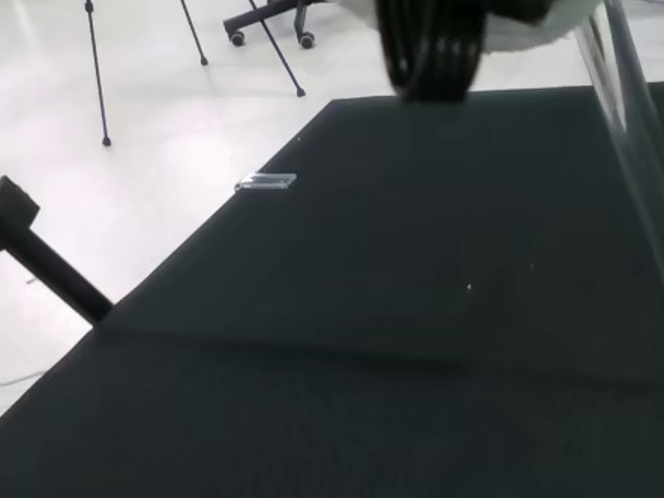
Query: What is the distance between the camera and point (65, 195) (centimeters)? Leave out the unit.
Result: 269.6
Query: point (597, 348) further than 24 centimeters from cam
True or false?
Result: true
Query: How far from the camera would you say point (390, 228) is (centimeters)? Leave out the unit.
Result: 58.9
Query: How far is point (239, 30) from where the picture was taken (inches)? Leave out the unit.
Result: 138.6
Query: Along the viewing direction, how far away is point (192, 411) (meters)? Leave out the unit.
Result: 0.477
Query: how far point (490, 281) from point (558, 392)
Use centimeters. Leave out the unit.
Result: 10.3
